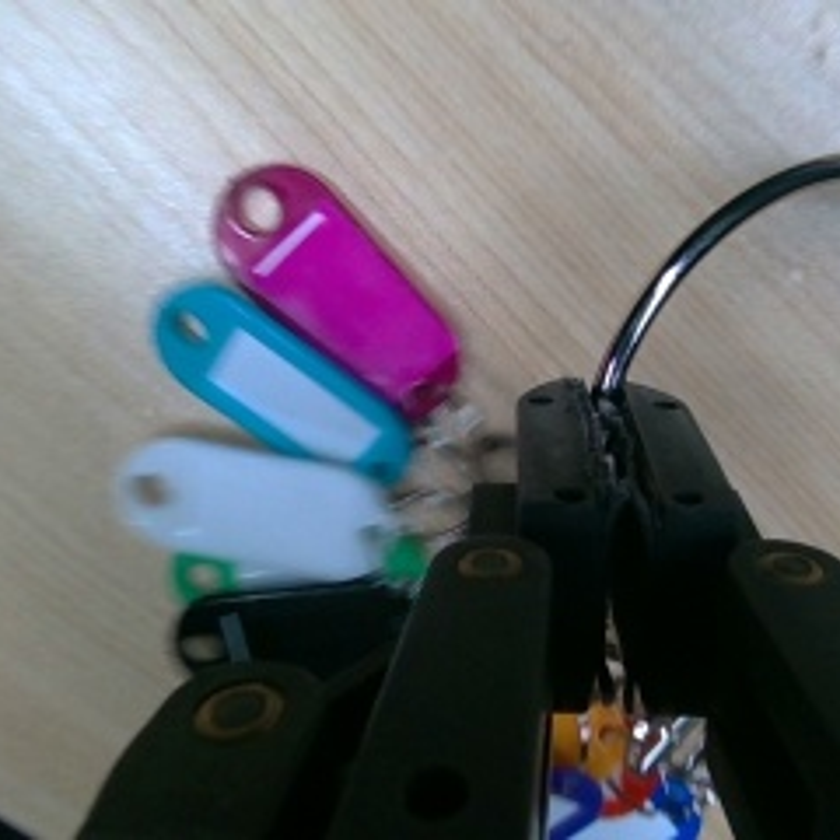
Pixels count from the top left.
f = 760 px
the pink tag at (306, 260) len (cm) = 4.8
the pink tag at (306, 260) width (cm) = 1.9
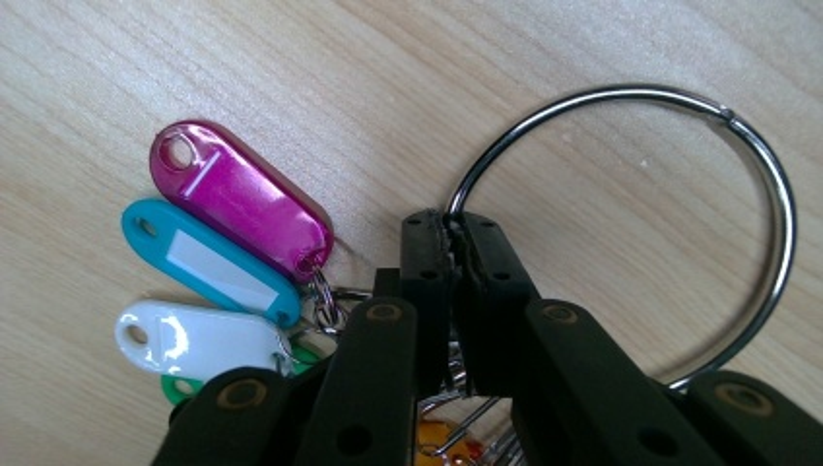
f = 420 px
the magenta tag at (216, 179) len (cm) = 4.7
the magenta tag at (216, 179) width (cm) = 2.0
